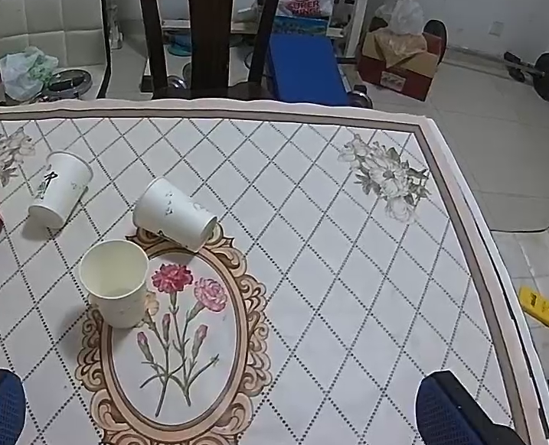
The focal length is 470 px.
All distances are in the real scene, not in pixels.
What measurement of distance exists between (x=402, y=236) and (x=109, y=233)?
15.86 inches

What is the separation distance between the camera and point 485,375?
1.728ft

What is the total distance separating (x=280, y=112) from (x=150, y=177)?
0.27 metres

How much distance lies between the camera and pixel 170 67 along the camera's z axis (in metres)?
2.18

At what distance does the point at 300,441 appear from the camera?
450 millimetres

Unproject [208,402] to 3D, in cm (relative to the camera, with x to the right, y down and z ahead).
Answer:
(-6.6, 18.8, 46.4)

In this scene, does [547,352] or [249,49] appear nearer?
[547,352]

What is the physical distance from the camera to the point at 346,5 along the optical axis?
2233 millimetres

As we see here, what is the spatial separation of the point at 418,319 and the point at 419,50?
1.88 m

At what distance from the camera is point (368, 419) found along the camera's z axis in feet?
1.56

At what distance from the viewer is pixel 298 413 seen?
47.0 cm

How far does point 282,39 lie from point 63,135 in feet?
4.78

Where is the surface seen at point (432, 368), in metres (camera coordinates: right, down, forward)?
(0.194, 0.173, 0.525)

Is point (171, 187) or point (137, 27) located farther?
point (137, 27)

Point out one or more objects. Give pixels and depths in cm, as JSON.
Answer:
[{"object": "diamond-quilted white tablecloth", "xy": [299, 408], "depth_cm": 47.4}, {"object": "plain white paper cup", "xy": [171, 212], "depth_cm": 55.5}, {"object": "dark wooden chair", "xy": [211, 4], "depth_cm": 123.1}]

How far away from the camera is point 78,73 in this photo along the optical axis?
132.2 centimetres

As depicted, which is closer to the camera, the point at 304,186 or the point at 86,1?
the point at 304,186

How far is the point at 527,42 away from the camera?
103.99 inches
